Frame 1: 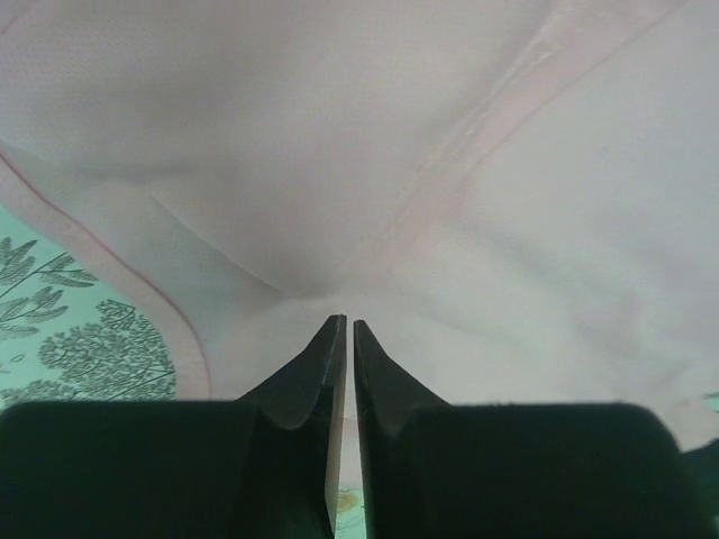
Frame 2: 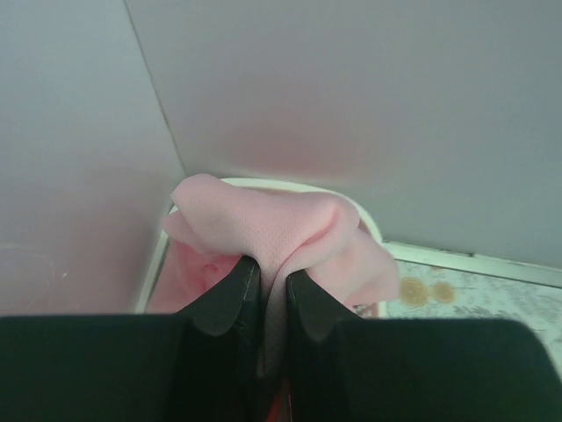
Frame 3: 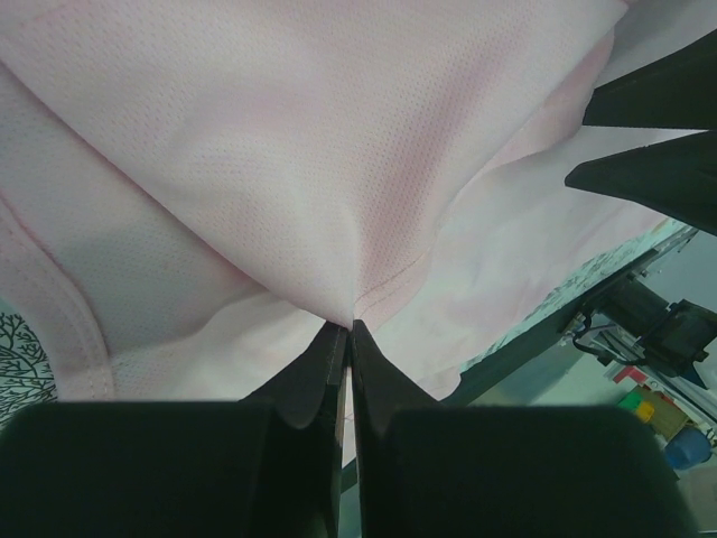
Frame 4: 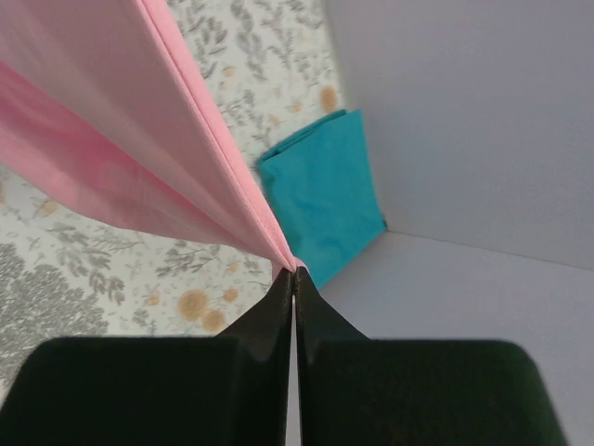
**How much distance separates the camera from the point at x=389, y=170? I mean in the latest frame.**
about 62.8cm

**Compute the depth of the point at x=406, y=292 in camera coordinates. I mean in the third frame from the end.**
about 43.8cm

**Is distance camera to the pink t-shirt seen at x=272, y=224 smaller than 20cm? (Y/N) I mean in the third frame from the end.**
Y

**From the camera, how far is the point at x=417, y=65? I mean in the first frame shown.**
about 12.8cm

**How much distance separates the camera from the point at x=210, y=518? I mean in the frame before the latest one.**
about 2.9cm

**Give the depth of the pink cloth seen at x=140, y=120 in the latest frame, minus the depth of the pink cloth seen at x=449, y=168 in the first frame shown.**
-3.8cm

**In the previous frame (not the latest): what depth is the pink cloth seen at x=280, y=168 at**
about 11.4cm

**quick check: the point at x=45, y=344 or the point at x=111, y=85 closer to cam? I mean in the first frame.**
the point at x=111, y=85

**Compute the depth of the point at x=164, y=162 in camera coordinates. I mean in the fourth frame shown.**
about 11.6cm

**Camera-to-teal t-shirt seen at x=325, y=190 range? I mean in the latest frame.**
about 54.3cm

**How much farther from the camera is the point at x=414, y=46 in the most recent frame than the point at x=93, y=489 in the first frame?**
45.5cm

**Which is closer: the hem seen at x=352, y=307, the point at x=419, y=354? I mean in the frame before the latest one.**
the hem seen at x=352, y=307

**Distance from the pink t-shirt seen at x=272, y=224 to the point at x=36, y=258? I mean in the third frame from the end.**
about 16.6cm

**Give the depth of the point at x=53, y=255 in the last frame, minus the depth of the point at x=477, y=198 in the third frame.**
12.9cm

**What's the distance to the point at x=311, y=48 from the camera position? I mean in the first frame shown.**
about 12.3cm

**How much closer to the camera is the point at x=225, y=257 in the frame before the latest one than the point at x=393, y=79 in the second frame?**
13.2cm

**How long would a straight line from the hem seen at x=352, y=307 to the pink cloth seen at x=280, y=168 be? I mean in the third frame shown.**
about 5.1cm

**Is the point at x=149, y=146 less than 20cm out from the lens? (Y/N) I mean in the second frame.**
N

